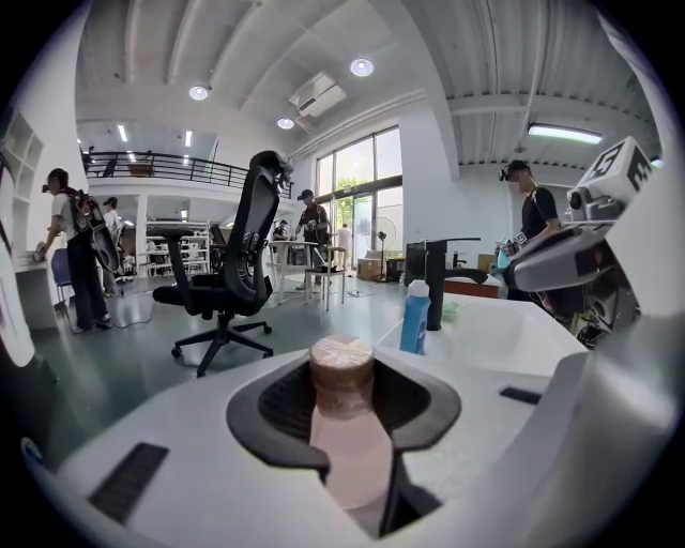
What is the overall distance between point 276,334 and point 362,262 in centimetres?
310.8

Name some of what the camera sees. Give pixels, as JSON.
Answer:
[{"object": "small pink bottle", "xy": [345, 419]}]

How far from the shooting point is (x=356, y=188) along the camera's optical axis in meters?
4.860

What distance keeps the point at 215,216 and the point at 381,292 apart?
7.070m

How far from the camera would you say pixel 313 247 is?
2.122 m

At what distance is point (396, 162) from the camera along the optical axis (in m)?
3.969

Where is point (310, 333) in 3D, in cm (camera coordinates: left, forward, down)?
(25.0, 124.4, 49.5)

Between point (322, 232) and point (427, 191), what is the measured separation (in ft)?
9.513

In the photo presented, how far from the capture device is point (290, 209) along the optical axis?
20.333ft

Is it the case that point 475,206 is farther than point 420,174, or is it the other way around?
point 420,174

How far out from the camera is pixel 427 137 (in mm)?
3076

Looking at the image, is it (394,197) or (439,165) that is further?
(394,197)

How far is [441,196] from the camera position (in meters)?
3.200

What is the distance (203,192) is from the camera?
12.019 ft

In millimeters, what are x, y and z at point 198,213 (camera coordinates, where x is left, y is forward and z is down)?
(5391, 4703, -2208)

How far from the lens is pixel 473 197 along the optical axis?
276.8 centimetres

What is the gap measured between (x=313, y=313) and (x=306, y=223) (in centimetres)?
143.7

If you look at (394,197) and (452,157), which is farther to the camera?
(394,197)
